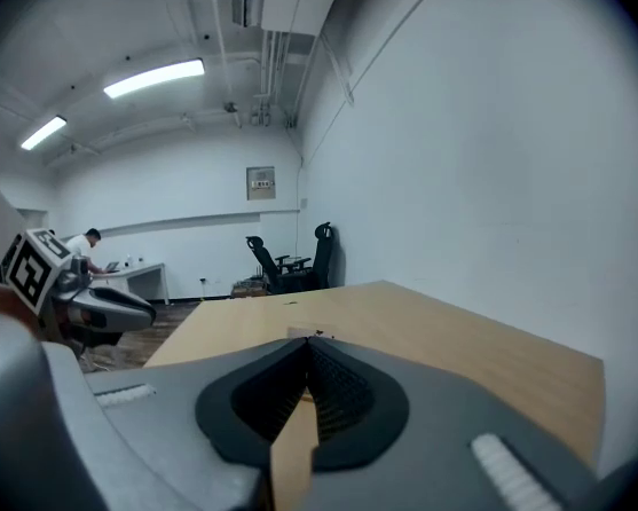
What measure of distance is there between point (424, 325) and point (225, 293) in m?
2.875

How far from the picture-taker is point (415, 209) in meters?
0.720

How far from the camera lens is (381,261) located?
100.1 cm

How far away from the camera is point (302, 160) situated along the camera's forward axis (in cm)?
252.4

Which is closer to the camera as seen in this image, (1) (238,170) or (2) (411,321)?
(2) (411,321)

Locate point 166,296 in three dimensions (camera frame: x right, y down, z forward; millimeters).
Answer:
(-2562, 695, 2279)

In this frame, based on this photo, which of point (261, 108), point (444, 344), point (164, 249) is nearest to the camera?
point (444, 344)

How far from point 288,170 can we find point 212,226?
4.919 feet

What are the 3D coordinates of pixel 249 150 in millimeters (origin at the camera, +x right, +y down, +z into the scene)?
(-1091, -1672, 2372)

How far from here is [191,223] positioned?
2314 mm

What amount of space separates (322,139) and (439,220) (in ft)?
5.281

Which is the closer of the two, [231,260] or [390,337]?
[390,337]

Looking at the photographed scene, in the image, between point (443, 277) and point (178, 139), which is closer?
point (443, 277)

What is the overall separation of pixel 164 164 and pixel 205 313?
2.981 metres

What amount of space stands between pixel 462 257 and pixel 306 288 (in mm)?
1148

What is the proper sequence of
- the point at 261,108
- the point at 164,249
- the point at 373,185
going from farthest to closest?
the point at 164,249 > the point at 261,108 > the point at 373,185

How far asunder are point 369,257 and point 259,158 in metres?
2.385

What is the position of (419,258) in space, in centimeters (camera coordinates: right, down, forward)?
(45.5, 1.3, 72.5)

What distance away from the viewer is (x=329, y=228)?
5.436ft

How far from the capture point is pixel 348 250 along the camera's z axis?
1410mm

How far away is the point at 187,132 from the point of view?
2013 millimetres

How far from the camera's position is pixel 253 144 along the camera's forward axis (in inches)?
93.59

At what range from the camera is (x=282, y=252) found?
2714 mm
